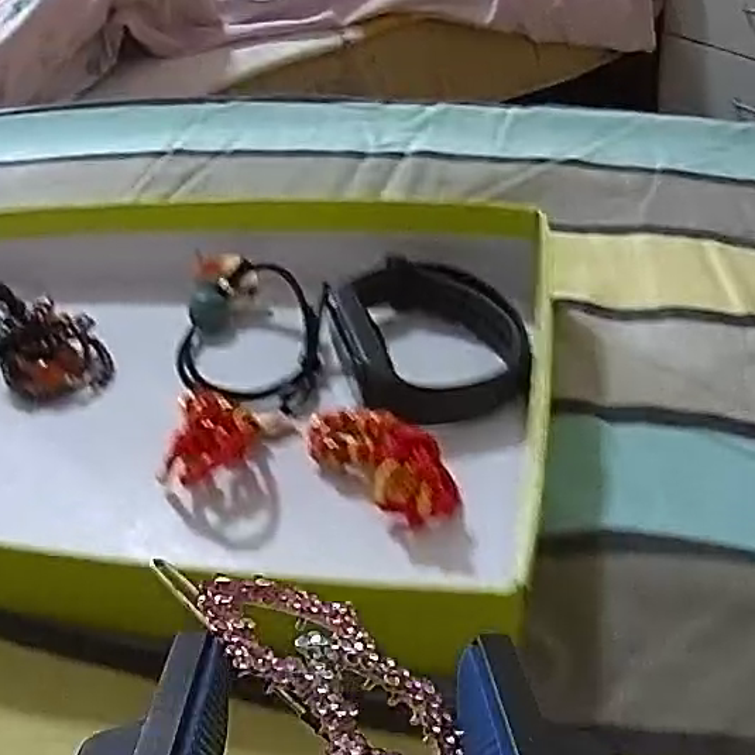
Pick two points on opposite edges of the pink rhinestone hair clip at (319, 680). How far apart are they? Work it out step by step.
Physical size ≈ 1.7 cm
Opposite edges: (293, 709), (366, 631)
Size in the image = √((366 - 293)² + (709 - 631)²) = 107 px
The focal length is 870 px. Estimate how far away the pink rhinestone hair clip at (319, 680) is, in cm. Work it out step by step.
Depth = focal length · physical size / size in the image = 870 · 1.7 / 107 = 13.8 cm
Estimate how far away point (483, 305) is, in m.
0.259
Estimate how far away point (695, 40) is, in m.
1.135
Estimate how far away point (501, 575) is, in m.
0.202
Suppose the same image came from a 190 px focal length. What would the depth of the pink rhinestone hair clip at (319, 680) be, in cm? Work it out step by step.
Depth = focal length · physical size / size in the image = 190 · 1.7 / 107 = 3.0 cm
